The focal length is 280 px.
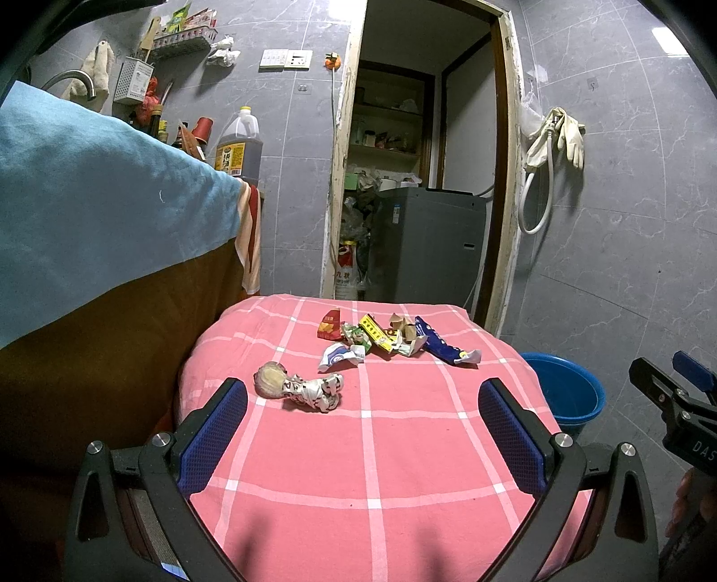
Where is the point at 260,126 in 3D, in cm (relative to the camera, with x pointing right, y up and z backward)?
(-31.8, 56.1, -70.5)

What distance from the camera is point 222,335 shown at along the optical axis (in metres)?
0.347

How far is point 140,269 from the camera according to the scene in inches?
7.44

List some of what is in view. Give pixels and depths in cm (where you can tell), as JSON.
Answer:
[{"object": "crushed paper cup", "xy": [300, 388], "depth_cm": 25.4}, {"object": "oil jug", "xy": [238, 147], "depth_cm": 58.0}, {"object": "pink checked cloth", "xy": [372, 452], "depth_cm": 21.3}, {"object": "white wrapper", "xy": [340, 356], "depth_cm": 31.9}, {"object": "blue bag", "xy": [440, 342], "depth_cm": 41.8}, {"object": "light blue towel", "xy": [89, 214]}]

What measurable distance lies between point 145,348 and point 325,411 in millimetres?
193

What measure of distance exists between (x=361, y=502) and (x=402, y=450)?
0.067m

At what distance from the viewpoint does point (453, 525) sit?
0.459ft

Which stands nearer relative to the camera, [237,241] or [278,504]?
[278,504]

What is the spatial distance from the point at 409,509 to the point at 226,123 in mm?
1013

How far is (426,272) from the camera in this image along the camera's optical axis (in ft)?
4.449

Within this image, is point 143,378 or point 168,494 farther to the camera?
point 143,378

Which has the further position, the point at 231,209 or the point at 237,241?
the point at 237,241

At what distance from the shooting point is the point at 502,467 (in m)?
0.193

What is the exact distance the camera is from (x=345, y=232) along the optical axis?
188.7cm

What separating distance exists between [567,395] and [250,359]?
0.698 m

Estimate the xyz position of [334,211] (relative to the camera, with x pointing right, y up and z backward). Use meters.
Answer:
(-0.082, 0.293, -0.852)

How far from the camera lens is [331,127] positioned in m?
0.756

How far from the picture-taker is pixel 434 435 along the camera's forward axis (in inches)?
9.31
